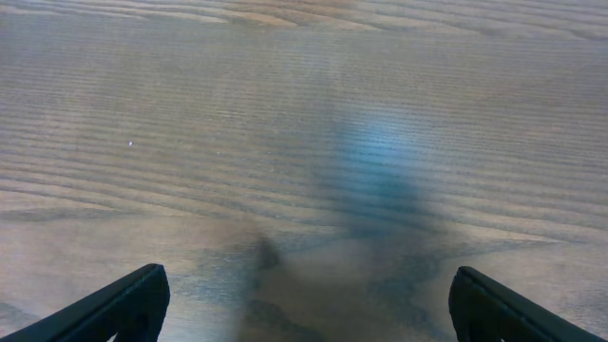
Q: what depth is the spot at (298, 123) at
(in inches) Leave out the unit.
A: 8.8
Q: How far does the spot at (343, 145) sit from the spot at (298, 123)? (in inches) Leave out the unit.
A: 1.5
Q: Which is farther away in this picture, the spot at (583, 199) or the spot at (138, 53)?
A: spot at (138, 53)
Q: Any idea how far the spot at (256, 174) is from the spot at (88, 219)? (in inches) Leave out the unit.
A: 4.3
Q: Can you tell how far the spot at (256, 174) is from the camera? (in inches) Leave out the unit.
A: 8.1
Q: How far into the scene is the spot at (88, 219), counting from the camera? (in inches) Leave out the unit.
A: 7.6
Q: What's the depth of the spot at (574, 269) in this frame? (in inches) Leave out the unit.
A: 6.9
